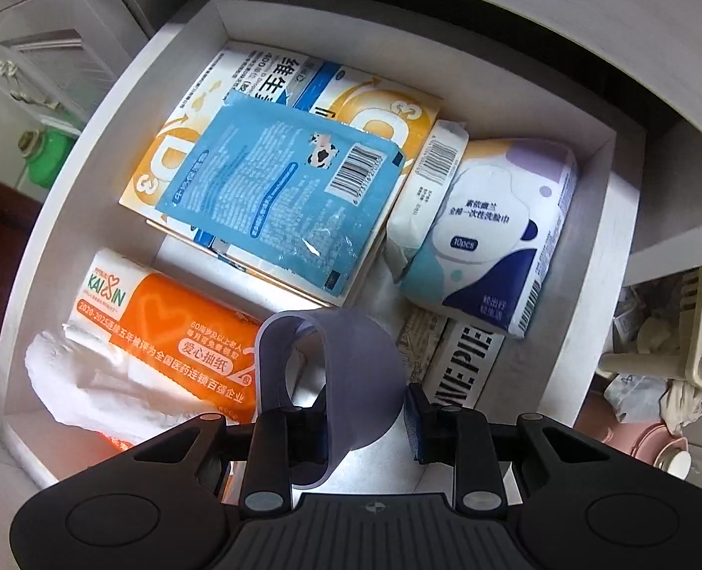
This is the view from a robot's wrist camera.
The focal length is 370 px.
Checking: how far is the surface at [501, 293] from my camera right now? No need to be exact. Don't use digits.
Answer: thirteen centimetres
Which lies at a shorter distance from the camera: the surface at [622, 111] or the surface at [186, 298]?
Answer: the surface at [622, 111]
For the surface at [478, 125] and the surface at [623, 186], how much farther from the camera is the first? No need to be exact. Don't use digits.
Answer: five centimetres
